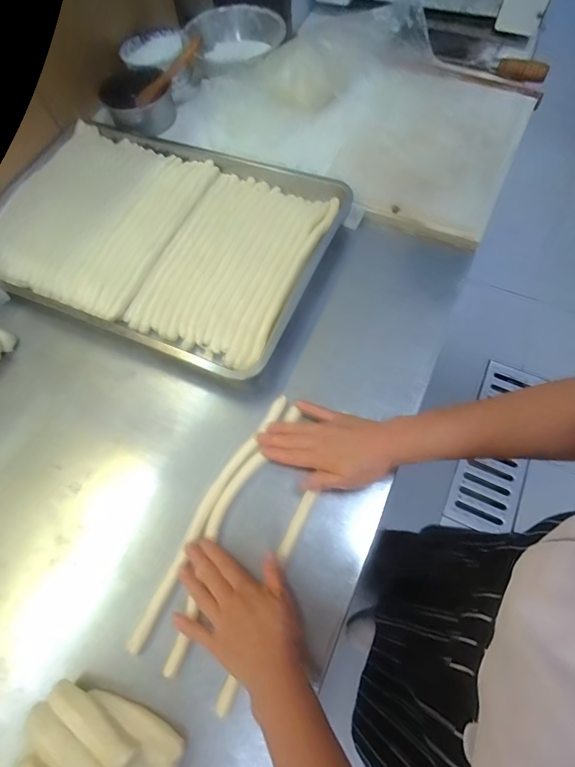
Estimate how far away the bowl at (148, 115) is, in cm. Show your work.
Opposite edges: (101, 102), (174, 102)
Real size ≈ 14.0 cm
Size in pixels = 174 - 101 = 73 px
Focal length ≈ 410 px
Depth = focal length * real size / size in pixels = 410 * 14.0 / 73 = 78.6 cm
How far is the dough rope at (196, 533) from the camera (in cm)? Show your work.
Opposite edges: (280, 396), (128, 651)
Real size ≈ 35.9 cm
Size in pixels = sqrt((280 - 128)^2 + (651 - 396)^2) = 297 px
Depth = focal length * real size / size in pixels = 410 * 35.9 / 297 = 49.6 cm
